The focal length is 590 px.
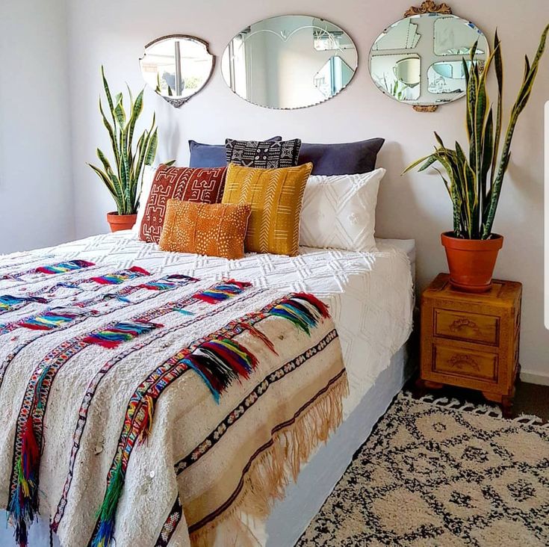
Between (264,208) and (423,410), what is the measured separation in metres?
1.16

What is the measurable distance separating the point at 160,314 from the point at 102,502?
624 millimetres

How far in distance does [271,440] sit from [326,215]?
58.7 inches

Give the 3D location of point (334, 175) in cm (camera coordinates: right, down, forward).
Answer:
(30, -49, 293)

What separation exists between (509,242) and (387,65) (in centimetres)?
108

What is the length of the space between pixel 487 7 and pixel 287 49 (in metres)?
1.04

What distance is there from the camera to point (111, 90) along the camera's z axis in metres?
3.93

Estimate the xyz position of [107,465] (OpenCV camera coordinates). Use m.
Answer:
(-0.37, 0.42, 1.29)

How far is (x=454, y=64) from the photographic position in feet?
9.34

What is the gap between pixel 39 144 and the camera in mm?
3973

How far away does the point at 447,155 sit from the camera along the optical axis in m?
2.60

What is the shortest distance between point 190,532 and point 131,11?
3.41m

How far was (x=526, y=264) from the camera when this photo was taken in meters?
2.87

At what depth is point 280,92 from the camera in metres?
3.28

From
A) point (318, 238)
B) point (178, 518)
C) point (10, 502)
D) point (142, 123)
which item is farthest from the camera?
point (142, 123)

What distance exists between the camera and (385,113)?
10.0 ft

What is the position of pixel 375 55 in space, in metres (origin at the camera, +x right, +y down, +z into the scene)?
(0.52, -1.12, 3.01)

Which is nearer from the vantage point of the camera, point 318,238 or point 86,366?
point 86,366

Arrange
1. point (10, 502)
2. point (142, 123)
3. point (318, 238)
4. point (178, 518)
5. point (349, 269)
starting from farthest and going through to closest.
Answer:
1. point (142, 123)
2. point (318, 238)
3. point (349, 269)
4. point (10, 502)
5. point (178, 518)

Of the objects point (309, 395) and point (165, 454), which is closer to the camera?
point (165, 454)

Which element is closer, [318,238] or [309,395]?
[309,395]

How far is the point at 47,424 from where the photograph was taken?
1379 millimetres

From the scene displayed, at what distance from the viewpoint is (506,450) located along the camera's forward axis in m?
2.29
